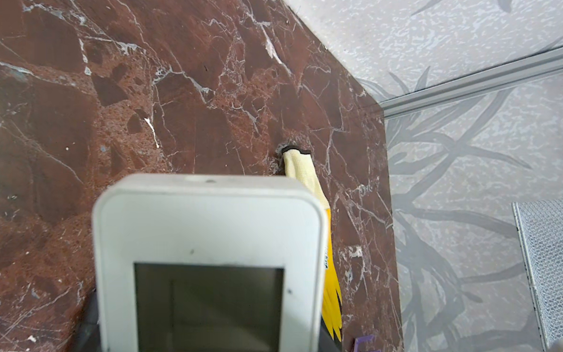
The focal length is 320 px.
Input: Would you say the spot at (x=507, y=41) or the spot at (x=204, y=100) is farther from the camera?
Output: the spot at (x=507, y=41)
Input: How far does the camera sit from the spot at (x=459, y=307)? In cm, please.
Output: 70.0 cm
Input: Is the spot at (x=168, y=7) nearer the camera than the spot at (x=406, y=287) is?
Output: yes
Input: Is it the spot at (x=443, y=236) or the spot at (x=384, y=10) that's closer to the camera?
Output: the spot at (x=384, y=10)
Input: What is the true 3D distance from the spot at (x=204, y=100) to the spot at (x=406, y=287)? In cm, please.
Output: 61.2 cm
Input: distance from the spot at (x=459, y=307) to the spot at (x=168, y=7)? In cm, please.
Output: 70.9 cm
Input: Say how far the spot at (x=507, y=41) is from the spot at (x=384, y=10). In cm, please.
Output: 25.3 cm
